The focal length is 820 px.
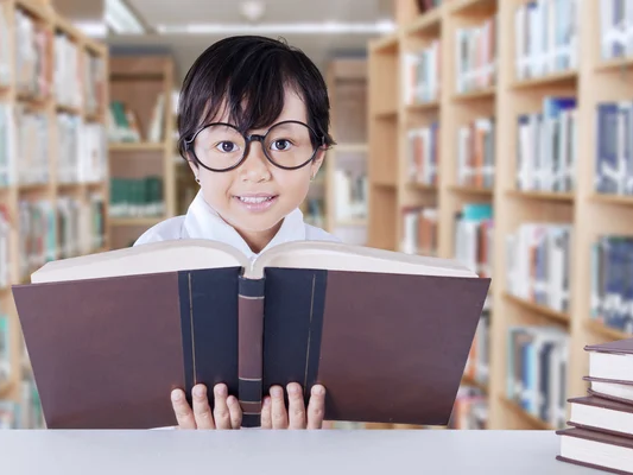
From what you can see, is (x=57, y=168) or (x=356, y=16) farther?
(x=356, y=16)

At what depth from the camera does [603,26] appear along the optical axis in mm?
2406

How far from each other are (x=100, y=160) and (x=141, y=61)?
4.18 ft

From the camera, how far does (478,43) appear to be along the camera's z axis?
346 centimetres

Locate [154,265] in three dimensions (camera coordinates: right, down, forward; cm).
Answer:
(-20, 3, 100)

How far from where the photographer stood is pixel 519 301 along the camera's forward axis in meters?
3.12

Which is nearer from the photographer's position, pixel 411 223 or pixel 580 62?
pixel 580 62

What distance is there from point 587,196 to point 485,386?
1235 mm

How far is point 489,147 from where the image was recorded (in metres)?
3.33

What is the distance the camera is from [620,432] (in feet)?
2.61

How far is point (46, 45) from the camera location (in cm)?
387

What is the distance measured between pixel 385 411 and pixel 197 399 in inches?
9.6

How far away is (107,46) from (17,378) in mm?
3229

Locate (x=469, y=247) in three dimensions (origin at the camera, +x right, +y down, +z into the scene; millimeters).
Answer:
(653, 43, 3503)

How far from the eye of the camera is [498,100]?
316 centimetres

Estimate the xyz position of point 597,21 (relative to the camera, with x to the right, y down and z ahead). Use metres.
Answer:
(0.84, -0.64, 2.46)

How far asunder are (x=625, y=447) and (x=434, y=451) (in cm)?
18

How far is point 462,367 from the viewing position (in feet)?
3.38

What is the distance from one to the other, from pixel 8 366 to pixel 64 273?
2487 millimetres

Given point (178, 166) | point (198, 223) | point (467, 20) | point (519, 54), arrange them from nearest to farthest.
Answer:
point (198, 223)
point (519, 54)
point (467, 20)
point (178, 166)

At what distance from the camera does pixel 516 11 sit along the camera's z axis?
311cm

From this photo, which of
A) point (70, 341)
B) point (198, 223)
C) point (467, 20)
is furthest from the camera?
point (467, 20)
